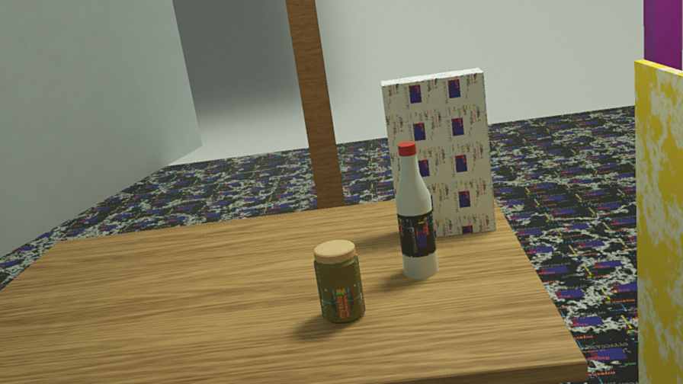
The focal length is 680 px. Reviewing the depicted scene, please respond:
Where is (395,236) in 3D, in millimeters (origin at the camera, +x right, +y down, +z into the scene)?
(108, 90, 1365)

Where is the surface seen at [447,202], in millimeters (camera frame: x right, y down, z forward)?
(205, 20, 1306)

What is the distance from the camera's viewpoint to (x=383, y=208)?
1540mm

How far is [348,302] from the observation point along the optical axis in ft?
3.39

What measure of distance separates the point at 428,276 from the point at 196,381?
1.407 ft

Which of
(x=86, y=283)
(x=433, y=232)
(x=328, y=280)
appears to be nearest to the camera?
(x=328, y=280)

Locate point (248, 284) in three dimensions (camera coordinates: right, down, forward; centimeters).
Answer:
(-17.1, 16.9, 124.1)

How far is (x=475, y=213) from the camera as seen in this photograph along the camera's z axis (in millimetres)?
1311

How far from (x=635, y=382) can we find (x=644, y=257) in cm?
65.3

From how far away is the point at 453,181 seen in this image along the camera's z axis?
50.92 inches

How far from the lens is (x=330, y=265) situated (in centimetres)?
101.8

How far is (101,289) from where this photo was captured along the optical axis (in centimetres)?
132.0

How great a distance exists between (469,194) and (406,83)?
0.25 m

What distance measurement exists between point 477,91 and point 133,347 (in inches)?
29.14

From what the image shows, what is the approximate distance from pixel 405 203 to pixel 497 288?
20.2 centimetres

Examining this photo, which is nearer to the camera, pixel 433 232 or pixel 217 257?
pixel 433 232

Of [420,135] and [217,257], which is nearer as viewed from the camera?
[420,135]

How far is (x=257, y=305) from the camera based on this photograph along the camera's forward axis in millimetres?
1154

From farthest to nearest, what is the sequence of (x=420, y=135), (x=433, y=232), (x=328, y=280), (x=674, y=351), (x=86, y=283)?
(x=674, y=351) → (x=86, y=283) → (x=420, y=135) → (x=433, y=232) → (x=328, y=280)

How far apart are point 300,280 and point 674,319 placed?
814mm

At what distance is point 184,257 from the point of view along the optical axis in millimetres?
1419

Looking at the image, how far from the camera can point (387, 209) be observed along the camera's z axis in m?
1.53

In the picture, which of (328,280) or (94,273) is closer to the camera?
(328,280)
